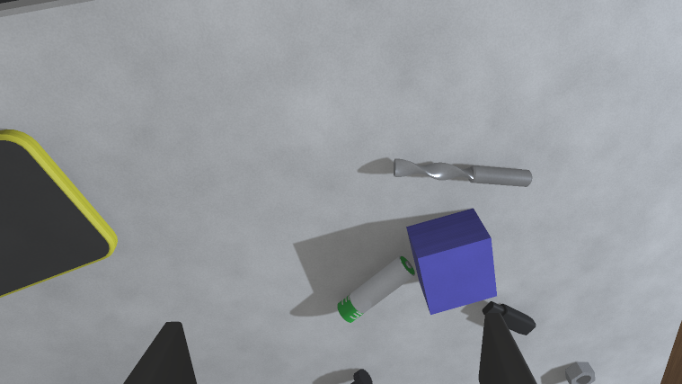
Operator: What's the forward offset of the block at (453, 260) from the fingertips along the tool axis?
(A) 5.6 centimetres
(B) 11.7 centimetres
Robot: (B) 11.7 centimetres
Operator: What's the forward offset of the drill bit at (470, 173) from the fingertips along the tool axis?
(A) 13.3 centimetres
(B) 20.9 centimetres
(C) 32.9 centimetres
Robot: (A) 13.3 centimetres
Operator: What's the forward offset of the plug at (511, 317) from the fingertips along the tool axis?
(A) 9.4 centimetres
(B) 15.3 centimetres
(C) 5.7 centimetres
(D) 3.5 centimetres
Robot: (B) 15.3 centimetres
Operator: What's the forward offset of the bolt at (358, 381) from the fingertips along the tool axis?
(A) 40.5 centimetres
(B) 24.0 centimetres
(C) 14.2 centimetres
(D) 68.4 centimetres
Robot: (C) 14.2 centimetres
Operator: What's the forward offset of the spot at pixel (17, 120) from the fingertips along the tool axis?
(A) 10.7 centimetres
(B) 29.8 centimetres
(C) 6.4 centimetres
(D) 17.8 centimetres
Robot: (A) 10.7 centimetres
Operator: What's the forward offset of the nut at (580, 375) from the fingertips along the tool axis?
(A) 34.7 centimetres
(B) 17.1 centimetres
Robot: (B) 17.1 centimetres
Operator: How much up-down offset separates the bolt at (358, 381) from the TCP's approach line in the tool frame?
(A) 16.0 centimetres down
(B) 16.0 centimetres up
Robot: (A) 16.0 centimetres down
